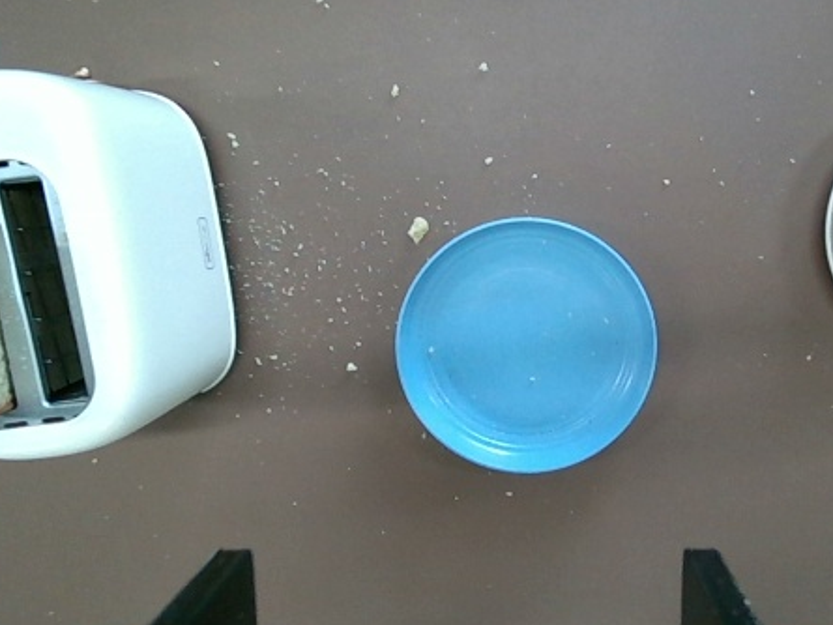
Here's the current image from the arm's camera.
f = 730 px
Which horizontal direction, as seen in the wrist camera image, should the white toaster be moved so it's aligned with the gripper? right
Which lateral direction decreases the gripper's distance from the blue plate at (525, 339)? right
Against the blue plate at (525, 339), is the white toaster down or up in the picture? up
